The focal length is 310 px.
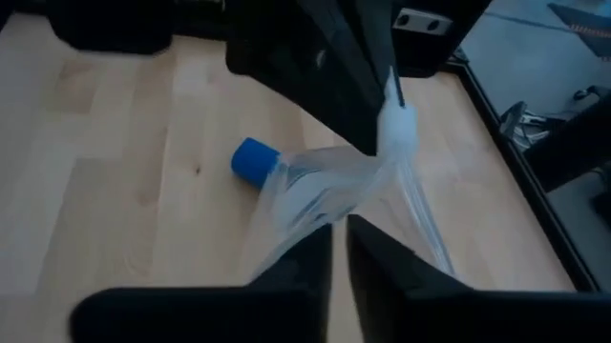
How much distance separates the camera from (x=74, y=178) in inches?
12.36

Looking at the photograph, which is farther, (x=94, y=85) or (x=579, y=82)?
(x=579, y=82)

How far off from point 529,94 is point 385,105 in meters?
2.86

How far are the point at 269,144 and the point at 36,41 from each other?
1.075ft

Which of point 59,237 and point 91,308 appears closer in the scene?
point 91,308

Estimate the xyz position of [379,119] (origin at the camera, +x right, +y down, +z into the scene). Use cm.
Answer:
(2.1, -1.6, 9.2)

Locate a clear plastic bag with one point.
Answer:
[320, 191]

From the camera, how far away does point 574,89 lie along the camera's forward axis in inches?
101.73

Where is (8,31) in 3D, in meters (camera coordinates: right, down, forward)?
(-0.381, -0.179, 0.391)

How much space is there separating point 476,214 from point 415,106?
205 millimetres

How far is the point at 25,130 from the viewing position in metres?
0.33

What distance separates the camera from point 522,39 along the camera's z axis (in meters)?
2.86

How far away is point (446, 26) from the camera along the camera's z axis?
0.535 ft

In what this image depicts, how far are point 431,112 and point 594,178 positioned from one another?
214.4 centimetres

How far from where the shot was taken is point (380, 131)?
9.2 centimetres

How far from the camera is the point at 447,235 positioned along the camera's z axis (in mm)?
397

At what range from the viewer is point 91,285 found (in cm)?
26.8
